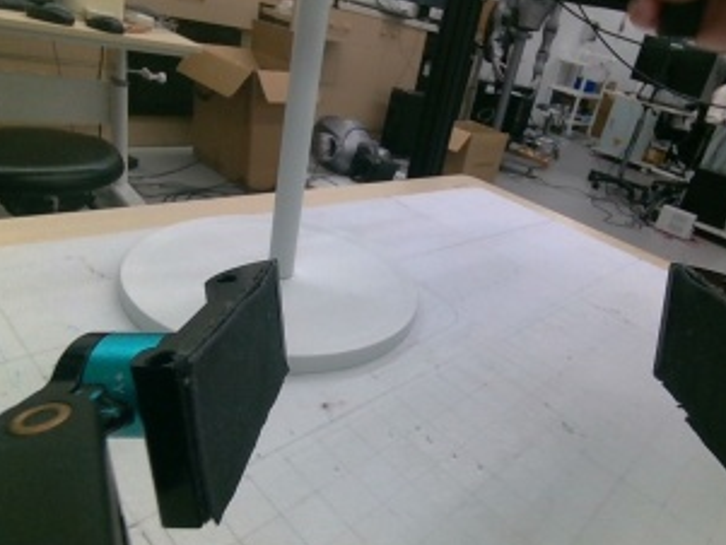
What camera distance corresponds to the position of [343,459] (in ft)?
0.866

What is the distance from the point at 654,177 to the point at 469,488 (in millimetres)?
4028

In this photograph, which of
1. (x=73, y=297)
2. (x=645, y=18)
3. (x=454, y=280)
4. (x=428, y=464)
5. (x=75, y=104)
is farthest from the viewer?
(x=75, y=104)

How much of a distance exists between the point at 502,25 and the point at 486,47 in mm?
178

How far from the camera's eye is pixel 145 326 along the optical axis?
328 mm

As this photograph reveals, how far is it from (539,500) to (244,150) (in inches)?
89.04

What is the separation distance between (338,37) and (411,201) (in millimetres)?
2665

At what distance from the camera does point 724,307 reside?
0.259 feet

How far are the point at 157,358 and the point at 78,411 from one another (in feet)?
0.035

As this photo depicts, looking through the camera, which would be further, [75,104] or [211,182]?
[211,182]

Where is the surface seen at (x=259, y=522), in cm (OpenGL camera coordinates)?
(-4.3, -10.5, -22.7)

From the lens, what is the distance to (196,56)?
2.345m

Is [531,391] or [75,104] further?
[75,104]

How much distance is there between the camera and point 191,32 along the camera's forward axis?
8.078 ft

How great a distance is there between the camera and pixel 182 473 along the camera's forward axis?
7.2 centimetres

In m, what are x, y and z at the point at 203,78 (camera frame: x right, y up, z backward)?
(-0.681, 0.841, -2.338)

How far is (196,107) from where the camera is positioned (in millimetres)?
2618

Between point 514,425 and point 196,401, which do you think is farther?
point 514,425

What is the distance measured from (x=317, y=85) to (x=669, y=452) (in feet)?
1.045

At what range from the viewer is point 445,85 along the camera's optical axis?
1474mm

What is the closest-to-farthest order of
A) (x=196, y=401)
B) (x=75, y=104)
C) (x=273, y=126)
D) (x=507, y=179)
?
(x=196, y=401), (x=75, y=104), (x=273, y=126), (x=507, y=179)

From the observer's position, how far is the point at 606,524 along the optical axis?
249 millimetres

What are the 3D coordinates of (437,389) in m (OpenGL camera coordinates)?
(0.047, -0.073, -0.324)
